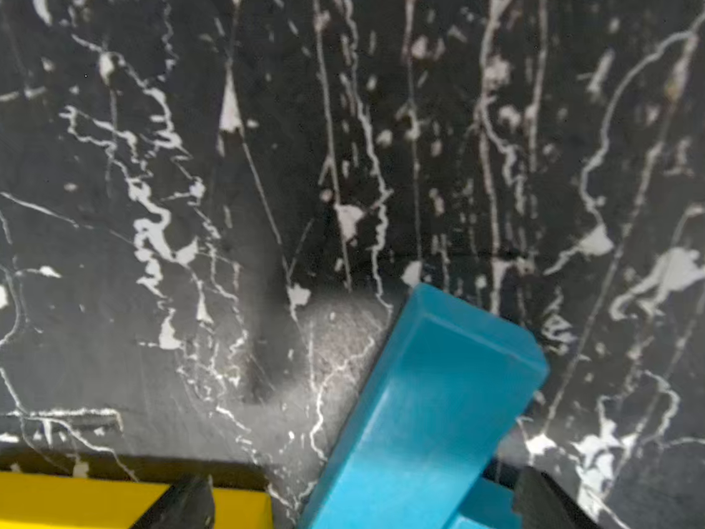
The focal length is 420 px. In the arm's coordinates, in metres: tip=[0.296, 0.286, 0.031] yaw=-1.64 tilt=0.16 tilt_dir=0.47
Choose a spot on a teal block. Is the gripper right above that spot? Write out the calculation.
Teal block: pixel (406, 444)
Where the gripper would land: (372, 478)
Offset right in the picture ≈ 0.008 m
Offset up in the picture ≈ 0.010 m
Picture right, in the arm's axes = (cos(yaw), sin(yaw)) = (cos(-1.64), sin(-1.64)) = (-0.069, -0.998)
Picture up, in the arm's axes = (-sin(yaw), cos(yaw)) = (0.998, -0.069)
Move = offset right × picture right + offset up × picture up = 0.008 × (-0.069, -0.998) + 0.010 × (0.998, -0.069) = (0.009, -0.009) m
Target = tip + move = (0.296, 0.286) + (0.009, -0.009) = (0.305, 0.277) m
Distance to move = √(0.009² + (-0.009)²) = 0.013 m
Lined up (within 0.02 m)? 0.013 < 0.02, so yes
